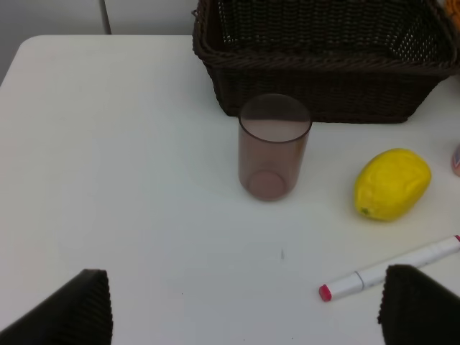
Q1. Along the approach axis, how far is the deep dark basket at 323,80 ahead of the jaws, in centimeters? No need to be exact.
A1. About 37 cm along the axis.

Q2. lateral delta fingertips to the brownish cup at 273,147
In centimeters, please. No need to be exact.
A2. That's 3 cm to the right.

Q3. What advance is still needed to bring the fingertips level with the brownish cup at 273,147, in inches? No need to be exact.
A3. About 10 in along the axis.

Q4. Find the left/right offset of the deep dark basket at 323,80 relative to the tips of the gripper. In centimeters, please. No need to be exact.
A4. Around 9 cm to the right.

